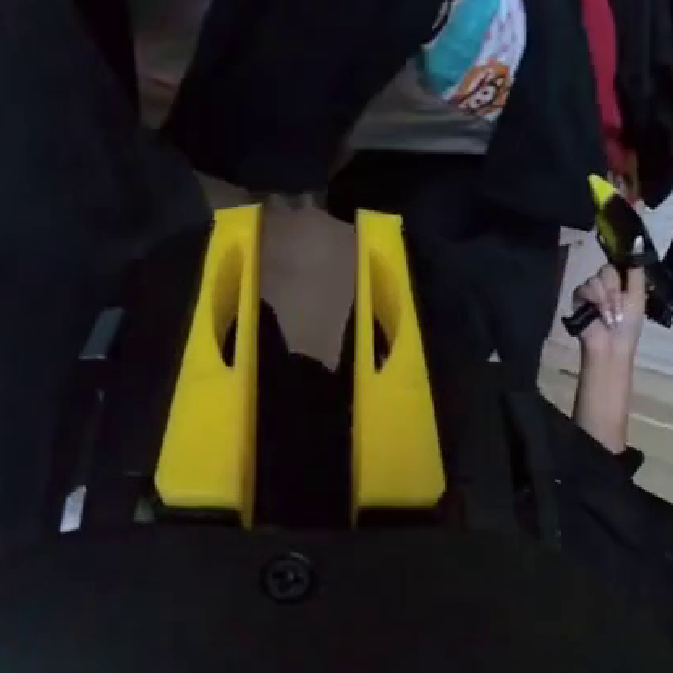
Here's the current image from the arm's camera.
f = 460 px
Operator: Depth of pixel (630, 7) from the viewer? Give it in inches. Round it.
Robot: ~16 inches.
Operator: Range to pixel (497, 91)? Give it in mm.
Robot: ~352 millimetres.
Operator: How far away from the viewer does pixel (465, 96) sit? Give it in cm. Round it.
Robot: ~34 centimetres.
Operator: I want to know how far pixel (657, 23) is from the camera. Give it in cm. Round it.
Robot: ~40 centimetres.
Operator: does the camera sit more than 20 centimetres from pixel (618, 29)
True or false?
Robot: True.
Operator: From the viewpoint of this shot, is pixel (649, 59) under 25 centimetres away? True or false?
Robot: False.
